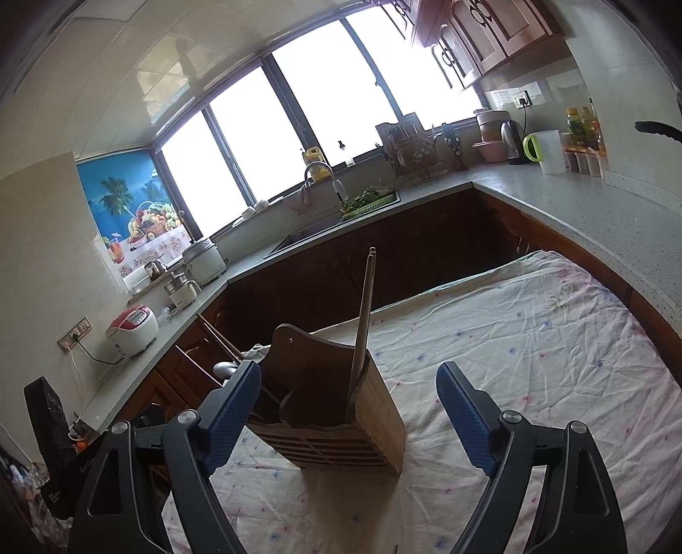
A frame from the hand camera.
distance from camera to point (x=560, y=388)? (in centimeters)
21.5 cm
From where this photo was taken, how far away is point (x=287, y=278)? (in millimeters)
1389 mm
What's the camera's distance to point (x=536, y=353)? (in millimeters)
275 mm
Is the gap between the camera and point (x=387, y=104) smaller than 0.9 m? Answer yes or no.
no
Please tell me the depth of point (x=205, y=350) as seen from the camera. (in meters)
1.164 m
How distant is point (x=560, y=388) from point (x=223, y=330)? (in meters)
1.450 m
